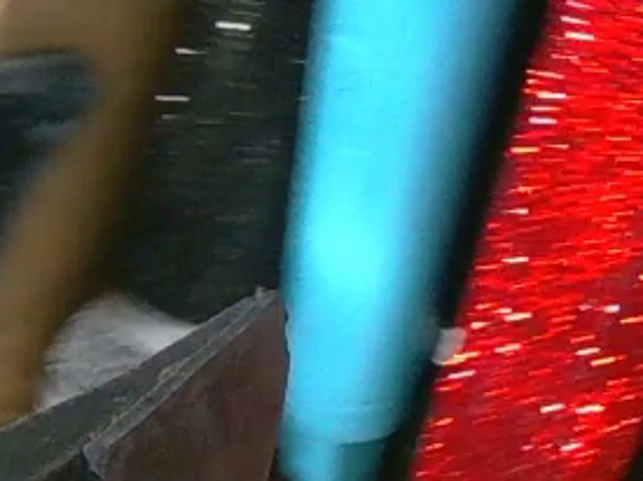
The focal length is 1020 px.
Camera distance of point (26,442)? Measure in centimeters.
I'd say 9.8 centimeters.
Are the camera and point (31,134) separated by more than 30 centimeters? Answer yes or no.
no
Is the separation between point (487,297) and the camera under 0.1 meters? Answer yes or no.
no
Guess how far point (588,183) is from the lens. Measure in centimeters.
16.0 centimeters from the camera.
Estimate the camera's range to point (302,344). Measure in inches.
The camera is 8.6 inches from point (302,344).
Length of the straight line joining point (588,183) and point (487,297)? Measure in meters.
It's about 0.030 meters.
